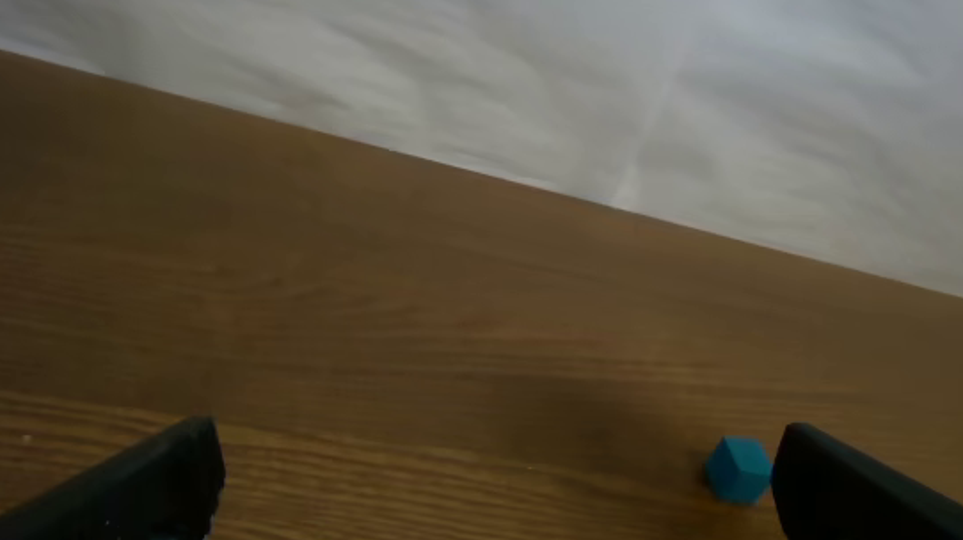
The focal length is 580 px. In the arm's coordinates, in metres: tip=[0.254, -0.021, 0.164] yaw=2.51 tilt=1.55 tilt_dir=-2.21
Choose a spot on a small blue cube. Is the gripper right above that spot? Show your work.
Small blue cube: pixel (738, 462)
Where the gripper would land: below the picture
Offset right in the picture ≈ 0.187 m
Offset up in the picture ≈ 0.176 m
Picture right, in the arm's axes = (cos(yaw), sin(yaw)) = (cos(2.51), sin(2.51)) = (-0.807, 0.590)
Picture up, in the arm's axes = (-sin(yaw), cos(yaw)) = (-0.590, -0.807)
Move = offset right × picture right + offset up × picture up = 0.187 × (-0.807, 0.590) + 0.176 × (-0.590, -0.807) = (-0.255, -0.032) m
New position = tip + move = (0.254, -0.021) + (-0.255, -0.032) = (-0.001, -0.053) m
Length of the move = √((-0.255)² + (-0.032)²) = 0.257 m
Lined up (within 0.02 m)? 0.257 ≥ 0.02, so no
